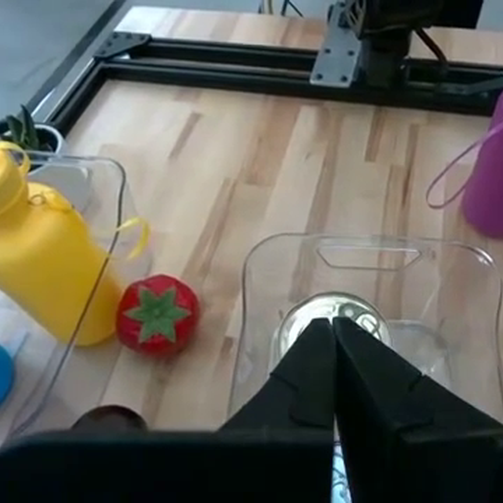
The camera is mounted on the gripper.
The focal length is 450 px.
Shifting my gaze from the yellow bottle seen at 28,249 to the red tomato seen at 158,308 in this shot, do my eyes move right or left?
A: right
B: left
A: right

If the arm was aimed at the yellow bottle seen at 28,249 but stopped at the red tomato seen at 158,308, on which side of its target did it miss, right or left?
A: left
B: right
B: right

